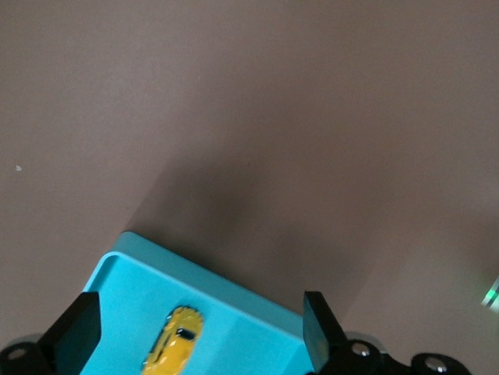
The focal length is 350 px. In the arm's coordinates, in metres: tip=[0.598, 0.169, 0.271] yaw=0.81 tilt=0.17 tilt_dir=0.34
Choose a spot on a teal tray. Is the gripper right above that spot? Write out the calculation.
Teal tray: at (252, 337)
Going straight down, the gripper lands at: (182, 182)
Offset right in the picture ~ 0.086 m
Offset up in the picture ~ -0.224 m
Picture right, in the arm's axes = (cos(yaw), sin(yaw)) = (cos(0.81), sin(0.81)) = (0.689, 0.724)
Picture up, in the arm's axes = (-sin(yaw), cos(yaw)) = (-0.724, 0.689)
Move = offset right * picture right + offset up * picture up = 0.086 * (0.689, 0.724) + (-0.224) * (-0.724, 0.689) = (0.221, -0.092) m
Target = tip + move = (0.598, 0.169) + (0.221, -0.092) = (0.819, 0.077) m
Length of the move = sqrt(0.221**2 + (-0.092)**2) = 0.239 m
Lined up (within 0.02 m)? 0.239 >= 0.02, so no
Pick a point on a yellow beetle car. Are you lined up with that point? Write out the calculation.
Yellow beetle car: at (173, 348)
Going straight down, the gripper lands at: (182, 182)
Offset right in the picture ~ -0.023 m
Offset up in the picture ~ -0.202 m
Picture right, in the arm's axes = (cos(yaw), sin(yaw)) = (cos(0.81), sin(0.81)) = (0.689, 0.724)
Picture up, in the arm's axes = (-sin(yaw), cos(yaw)) = (-0.724, 0.689)
Move = offset right * picture right + offset up * picture up = -0.023 * (0.689, 0.724) + (-0.202) * (-0.724, 0.689) = (0.130, -0.156) m
Target = tip + move = (0.598, 0.169) + (0.130, -0.156) = (0.728, 0.013) m
Length of the move = sqrt(0.130**2 + (-0.156)**2) = 0.203 m
Lined up (within 0.02 m)? 0.203 >= 0.02, so no
